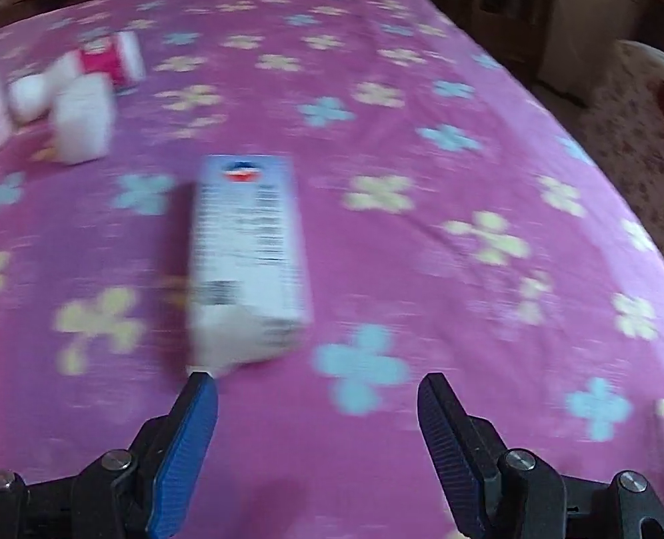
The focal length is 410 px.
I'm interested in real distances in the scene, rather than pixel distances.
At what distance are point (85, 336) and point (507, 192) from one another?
26.8 centimetres

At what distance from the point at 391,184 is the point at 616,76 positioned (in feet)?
2.818

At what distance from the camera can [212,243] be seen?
0.589 feet

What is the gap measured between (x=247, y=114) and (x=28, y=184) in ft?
0.540

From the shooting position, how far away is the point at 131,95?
284 millimetres

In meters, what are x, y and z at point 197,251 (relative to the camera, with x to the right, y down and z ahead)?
(-0.060, -0.008, 0.176)

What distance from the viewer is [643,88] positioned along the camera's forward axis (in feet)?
2.013

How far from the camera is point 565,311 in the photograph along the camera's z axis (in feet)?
0.677

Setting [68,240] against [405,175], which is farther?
[405,175]

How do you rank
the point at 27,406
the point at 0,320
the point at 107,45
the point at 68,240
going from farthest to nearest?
the point at 107,45, the point at 68,240, the point at 0,320, the point at 27,406

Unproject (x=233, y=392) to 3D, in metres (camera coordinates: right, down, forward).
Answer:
(-0.040, 0.051, 0.159)

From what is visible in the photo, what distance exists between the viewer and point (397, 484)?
14.5 centimetres

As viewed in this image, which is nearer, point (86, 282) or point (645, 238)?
point (86, 282)

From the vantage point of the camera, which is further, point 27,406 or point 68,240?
point 68,240

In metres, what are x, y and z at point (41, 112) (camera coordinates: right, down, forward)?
(-0.235, -0.130, 0.254)

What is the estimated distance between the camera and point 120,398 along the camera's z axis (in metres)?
0.150

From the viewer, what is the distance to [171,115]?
0.886 ft

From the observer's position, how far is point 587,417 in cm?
16.9

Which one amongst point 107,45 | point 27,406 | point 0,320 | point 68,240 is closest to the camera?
point 27,406

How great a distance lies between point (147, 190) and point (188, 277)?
0.072 metres

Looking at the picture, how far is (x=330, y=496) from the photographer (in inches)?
5.48

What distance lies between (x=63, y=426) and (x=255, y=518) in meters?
0.090

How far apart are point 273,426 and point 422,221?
141 millimetres
